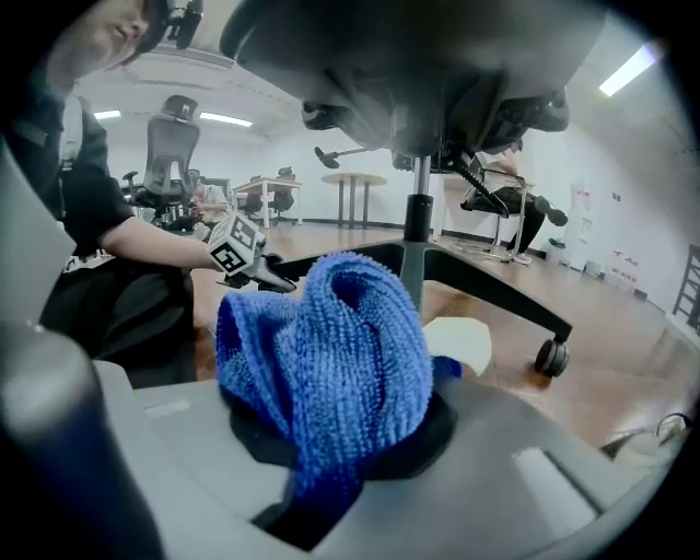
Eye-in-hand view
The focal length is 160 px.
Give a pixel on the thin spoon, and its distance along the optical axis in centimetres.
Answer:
No thin spoon in this image
Camera-to-bunched blue cloth near column 329, row 349 range in centimetres?
Answer:
6cm
The spot at column 265, row 214 to the round table near column 354, row 181, how far in centimetres?
Answer:
146cm
Range to the spot at column 315, row 212 in centimetres?
Answer:
310cm
